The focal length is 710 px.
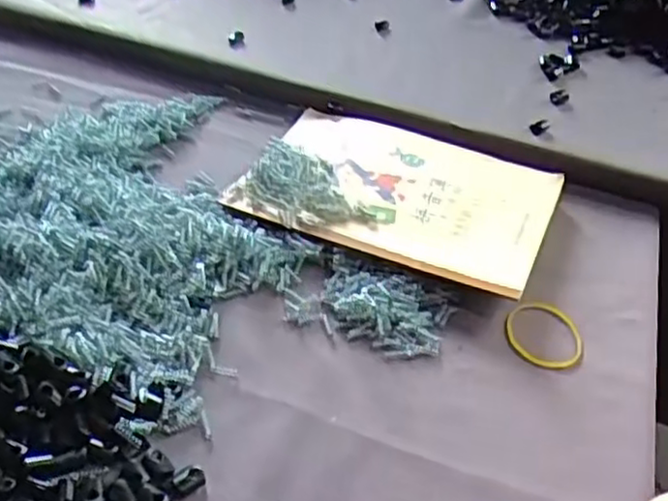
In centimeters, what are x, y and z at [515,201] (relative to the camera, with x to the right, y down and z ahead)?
(12.7, -3.4, 49.7)

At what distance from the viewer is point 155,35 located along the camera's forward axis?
0.651 m

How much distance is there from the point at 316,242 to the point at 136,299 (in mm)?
119

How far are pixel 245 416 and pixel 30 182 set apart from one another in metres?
0.218

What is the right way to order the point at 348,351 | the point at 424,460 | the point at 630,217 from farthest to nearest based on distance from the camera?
1. the point at 630,217
2. the point at 348,351
3. the point at 424,460

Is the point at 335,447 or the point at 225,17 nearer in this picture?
the point at 335,447

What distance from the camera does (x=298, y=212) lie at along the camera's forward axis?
0.474 metres

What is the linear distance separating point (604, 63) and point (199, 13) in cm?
39.5

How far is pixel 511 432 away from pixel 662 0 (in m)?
0.532

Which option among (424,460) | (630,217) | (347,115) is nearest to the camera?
(424,460)

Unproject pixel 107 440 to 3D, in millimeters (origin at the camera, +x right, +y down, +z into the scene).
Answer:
(-109, 92, 343)

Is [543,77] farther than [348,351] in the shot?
Yes

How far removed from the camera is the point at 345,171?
0.514 meters

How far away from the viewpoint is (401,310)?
42.4cm

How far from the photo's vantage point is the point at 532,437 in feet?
1.225

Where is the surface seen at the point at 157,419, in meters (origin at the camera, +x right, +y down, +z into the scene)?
(-0.089, 0.085, 0.357)

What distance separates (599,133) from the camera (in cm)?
56.9

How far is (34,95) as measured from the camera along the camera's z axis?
57.8cm

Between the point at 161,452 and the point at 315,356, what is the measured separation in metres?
0.100

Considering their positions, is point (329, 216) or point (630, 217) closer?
point (329, 216)

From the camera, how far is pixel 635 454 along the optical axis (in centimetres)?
36.3

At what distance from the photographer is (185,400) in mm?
367

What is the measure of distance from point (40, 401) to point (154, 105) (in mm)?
291
